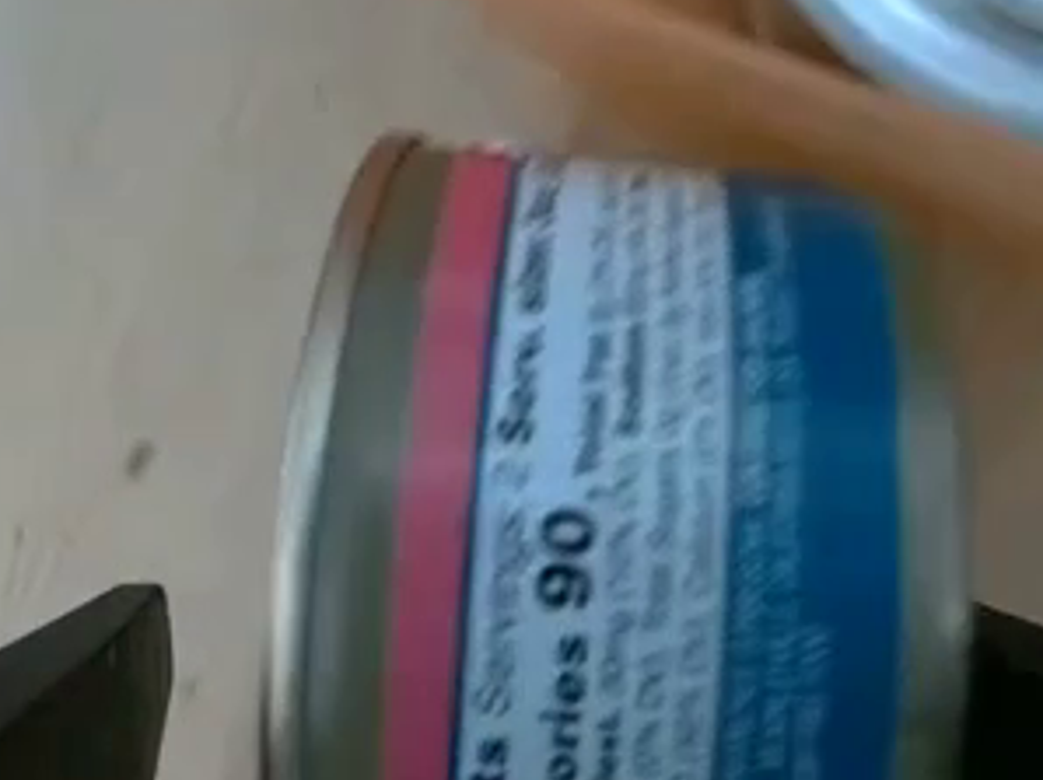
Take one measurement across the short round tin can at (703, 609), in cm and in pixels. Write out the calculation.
Real size ≈ 4.4 cm
Opposite edges: (277, 584), (969, 626)
Size in the image = sqrt((969 - 277)^2 + (626 - 584)^2) = 693 px
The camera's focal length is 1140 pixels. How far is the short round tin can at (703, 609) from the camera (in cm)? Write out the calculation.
Depth = focal length * real size / size in the image = 1140 * 4.4 / 693 = 7.2 cm
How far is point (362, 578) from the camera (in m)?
0.07
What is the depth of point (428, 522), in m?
0.07
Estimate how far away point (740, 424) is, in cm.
7.1
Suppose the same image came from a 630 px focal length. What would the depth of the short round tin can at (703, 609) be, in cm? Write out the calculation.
Depth = focal length * real size / size in the image = 630 * 4.4 / 693 = 4.0 cm
